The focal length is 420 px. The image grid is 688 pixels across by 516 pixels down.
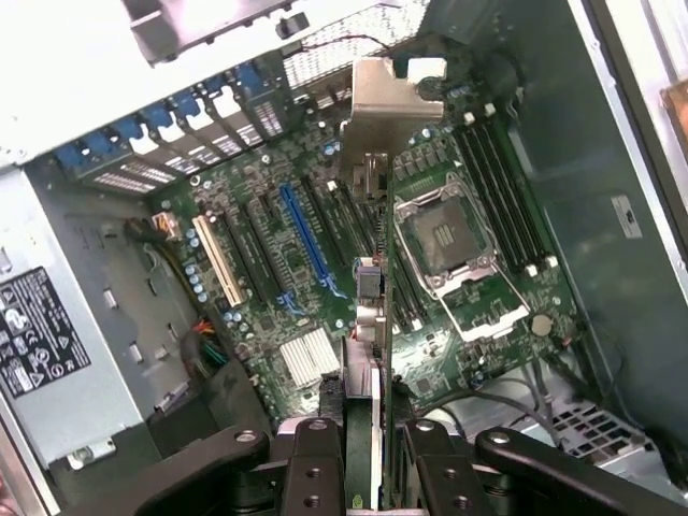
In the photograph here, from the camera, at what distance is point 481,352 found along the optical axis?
38.2 cm

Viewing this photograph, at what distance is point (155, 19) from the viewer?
35.7 centimetres

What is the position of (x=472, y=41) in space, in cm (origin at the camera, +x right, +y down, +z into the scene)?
(10.2, -17.4, 33.0)

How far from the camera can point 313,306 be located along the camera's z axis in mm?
390

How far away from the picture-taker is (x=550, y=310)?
0.396 m

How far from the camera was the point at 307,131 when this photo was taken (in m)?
0.384

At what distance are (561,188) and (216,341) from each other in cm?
31.6

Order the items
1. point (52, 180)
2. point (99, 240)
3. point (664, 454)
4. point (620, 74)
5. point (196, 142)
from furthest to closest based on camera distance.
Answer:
point (664, 454)
point (196, 142)
point (99, 240)
point (52, 180)
point (620, 74)

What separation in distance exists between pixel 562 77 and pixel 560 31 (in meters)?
0.030

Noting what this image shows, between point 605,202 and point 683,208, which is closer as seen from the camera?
point 683,208

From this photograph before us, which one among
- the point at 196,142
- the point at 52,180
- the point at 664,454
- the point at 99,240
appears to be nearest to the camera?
the point at 52,180

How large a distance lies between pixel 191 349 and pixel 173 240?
4.25 inches

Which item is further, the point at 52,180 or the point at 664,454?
the point at 664,454

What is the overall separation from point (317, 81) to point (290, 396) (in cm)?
27.9

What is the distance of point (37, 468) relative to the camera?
0.244m

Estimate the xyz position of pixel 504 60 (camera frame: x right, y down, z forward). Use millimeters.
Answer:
(130, -163, 338)

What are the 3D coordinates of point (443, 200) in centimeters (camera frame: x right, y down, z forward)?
(9.2, -5.7, 38.7)

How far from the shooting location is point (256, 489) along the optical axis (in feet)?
0.308

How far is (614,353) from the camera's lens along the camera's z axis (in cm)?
36.8

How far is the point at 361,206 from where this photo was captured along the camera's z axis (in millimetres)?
384

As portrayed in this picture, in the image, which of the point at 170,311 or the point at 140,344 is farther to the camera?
the point at 170,311

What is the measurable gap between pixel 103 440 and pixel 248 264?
0.181m

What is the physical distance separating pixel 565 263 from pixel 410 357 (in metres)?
0.166
